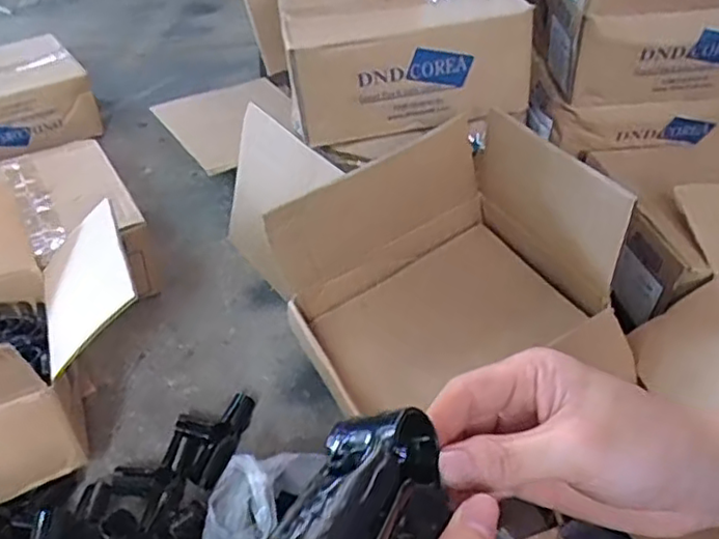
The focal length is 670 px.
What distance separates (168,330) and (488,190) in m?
0.540

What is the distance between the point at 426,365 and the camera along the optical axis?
90.3 centimetres

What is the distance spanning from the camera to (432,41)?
87.4 centimetres

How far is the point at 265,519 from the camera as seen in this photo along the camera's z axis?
26.19 inches

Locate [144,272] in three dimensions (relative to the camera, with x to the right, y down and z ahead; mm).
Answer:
(-358, 5, 1122)

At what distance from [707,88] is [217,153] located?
2.632ft

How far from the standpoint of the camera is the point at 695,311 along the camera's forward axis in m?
0.767

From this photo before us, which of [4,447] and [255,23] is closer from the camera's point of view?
[4,447]

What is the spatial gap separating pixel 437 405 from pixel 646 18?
77.3 centimetres

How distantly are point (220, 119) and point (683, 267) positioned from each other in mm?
910

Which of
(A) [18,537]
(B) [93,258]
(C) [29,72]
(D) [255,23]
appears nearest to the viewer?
(A) [18,537]

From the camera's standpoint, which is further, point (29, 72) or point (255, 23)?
point (29, 72)

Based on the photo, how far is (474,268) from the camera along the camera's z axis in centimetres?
92.0

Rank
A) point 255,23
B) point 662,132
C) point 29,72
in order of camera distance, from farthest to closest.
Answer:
point 29,72, point 255,23, point 662,132

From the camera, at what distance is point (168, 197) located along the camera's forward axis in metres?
1.396

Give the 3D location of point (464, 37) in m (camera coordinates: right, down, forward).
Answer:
(0.135, -0.297, 0.867)

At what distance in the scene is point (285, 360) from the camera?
1.009m

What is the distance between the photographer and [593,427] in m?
0.275

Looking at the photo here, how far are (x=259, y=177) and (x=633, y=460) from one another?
0.894m

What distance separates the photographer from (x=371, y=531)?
0.213 meters

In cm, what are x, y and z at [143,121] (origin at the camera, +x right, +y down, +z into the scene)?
(-54.6, -37.3, 171.6)

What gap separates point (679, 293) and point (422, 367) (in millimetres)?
335

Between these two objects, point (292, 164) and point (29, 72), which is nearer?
point (292, 164)
